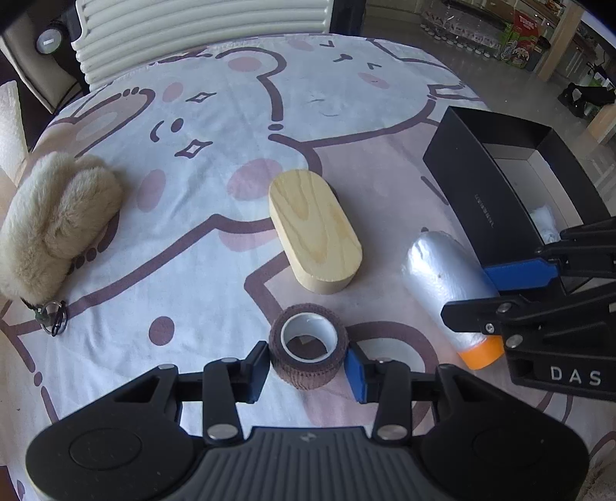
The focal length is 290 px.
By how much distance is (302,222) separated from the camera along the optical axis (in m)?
0.188

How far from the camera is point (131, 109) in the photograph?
0.270 metres

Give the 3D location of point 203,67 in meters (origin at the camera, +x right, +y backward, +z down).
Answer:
(-0.145, -0.301, -0.299)

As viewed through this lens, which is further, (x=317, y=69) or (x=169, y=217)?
(x=317, y=69)

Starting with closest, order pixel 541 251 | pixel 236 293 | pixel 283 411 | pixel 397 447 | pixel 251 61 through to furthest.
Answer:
pixel 397 447
pixel 541 251
pixel 283 411
pixel 236 293
pixel 251 61

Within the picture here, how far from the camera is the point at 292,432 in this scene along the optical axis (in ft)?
0.198

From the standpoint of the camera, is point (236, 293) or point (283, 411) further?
point (236, 293)

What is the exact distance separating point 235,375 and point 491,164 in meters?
0.215

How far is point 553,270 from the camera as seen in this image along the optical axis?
0.117m

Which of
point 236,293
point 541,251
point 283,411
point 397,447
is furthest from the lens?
point 236,293

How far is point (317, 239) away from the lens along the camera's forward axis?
0.184 meters

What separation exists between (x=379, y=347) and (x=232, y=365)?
0.364 ft

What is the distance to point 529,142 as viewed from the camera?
0.814 ft

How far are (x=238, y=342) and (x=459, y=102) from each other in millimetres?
424

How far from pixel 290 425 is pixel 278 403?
0.052ft

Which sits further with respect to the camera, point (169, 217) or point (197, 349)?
point (169, 217)

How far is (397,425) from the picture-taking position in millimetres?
62

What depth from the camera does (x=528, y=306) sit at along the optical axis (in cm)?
9.5

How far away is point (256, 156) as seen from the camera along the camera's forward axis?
0.778 ft

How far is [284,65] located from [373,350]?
1.215 ft

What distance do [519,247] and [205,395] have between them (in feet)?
0.696

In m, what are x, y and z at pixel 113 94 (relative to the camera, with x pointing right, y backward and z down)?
(-0.287, -0.284, -0.276)

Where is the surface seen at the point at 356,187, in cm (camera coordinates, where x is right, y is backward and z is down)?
(4.1, -23.1, -7.8)
